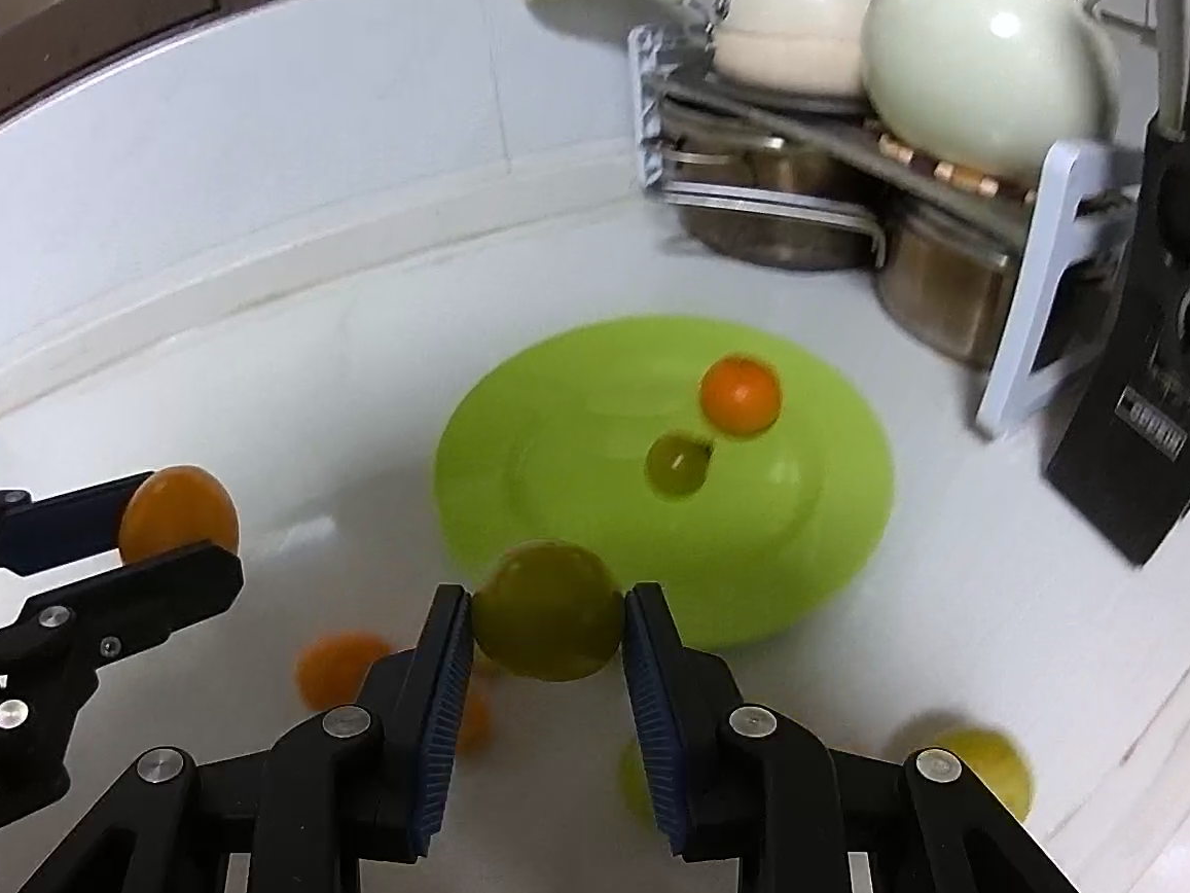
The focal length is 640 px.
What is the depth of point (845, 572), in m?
0.229
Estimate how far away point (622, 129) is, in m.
0.548
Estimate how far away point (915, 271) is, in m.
0.341
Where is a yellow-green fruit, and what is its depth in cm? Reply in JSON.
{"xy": [992, 756], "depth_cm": 13.8}
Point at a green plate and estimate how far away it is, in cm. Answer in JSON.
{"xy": [540, 454], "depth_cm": 32.3}
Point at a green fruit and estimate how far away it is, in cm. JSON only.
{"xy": [546, 616], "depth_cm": 11.0}
